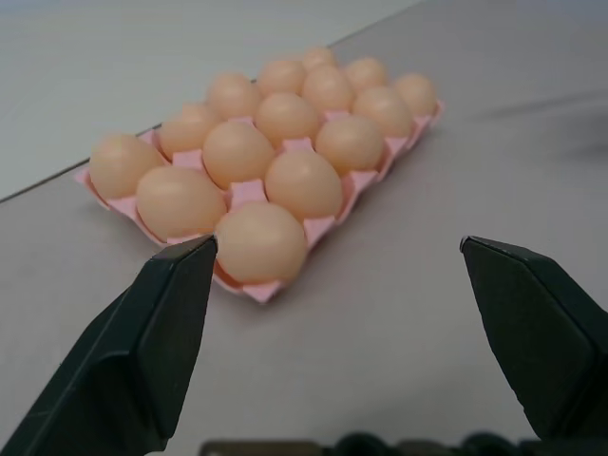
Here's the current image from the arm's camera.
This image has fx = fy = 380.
Q: Is it pixel (506, 294) or the eggs at (261, 242) that's farther from the camera?
A: The eggs at (261, 242)
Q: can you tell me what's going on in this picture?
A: a gripper with two dark fingers is facing a pink tray of light brown eggs on a plain grey surface.
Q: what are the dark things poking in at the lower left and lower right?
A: they're the two fingers of the gripper.
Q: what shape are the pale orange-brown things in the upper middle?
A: rounded ovals
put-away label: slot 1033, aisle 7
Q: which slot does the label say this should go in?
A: slot 1033
Q: Pixel (140, 150): less than 10 cm from camera?
A: No
